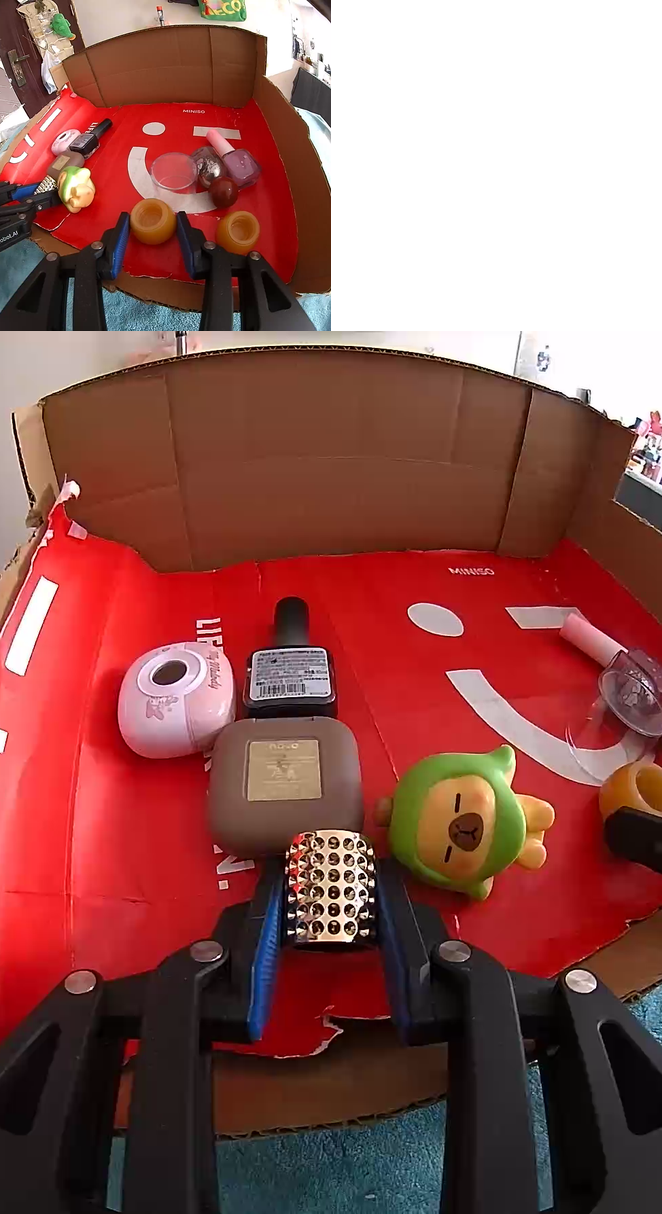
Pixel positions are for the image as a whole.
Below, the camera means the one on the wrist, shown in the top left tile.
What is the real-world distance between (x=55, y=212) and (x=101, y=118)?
19.7cm

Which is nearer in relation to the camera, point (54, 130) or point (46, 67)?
point (54, 130)

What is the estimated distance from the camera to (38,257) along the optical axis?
10.5 centimetres

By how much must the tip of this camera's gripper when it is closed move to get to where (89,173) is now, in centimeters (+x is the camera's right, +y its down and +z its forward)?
(-6.2, -3.9, 0.9)

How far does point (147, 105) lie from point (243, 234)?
25.2cm

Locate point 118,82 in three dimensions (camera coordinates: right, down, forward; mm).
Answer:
(-82, -155, 248)

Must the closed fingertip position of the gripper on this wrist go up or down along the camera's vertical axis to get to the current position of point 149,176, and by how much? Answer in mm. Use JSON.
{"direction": "up", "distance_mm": 35}

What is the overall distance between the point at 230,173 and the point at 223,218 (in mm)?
40

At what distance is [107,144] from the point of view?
0.679ft

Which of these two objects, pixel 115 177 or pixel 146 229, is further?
pixel 115 177

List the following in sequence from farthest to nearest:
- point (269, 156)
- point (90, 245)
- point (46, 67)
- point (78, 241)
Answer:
point (46, 67), point (269, 156), point (78, 241), point (90, 245)

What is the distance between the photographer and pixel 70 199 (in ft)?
0.394

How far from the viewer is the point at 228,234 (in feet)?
0.323

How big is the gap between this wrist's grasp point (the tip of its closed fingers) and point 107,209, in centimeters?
4.9

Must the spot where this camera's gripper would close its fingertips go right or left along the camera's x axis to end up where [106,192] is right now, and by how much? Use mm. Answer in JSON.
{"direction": "left", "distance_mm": 52}

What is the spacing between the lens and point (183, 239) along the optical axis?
8.9 cm

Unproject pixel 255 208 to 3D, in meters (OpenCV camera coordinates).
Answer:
(0.085, 0.038, 0.123)

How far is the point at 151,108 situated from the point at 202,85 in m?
0.097

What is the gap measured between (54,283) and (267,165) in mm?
194

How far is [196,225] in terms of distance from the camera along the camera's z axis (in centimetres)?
12.3

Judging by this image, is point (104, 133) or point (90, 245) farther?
point (104, 133)

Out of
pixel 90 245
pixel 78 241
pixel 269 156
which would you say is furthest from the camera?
pixel 269 156

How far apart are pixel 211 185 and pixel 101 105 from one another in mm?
280

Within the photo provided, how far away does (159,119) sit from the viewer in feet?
0.769

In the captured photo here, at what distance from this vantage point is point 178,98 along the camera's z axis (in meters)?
0.253

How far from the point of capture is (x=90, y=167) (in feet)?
0.586

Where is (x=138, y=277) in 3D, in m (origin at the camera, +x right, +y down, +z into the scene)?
(-0.017, 0.074, 0.082)
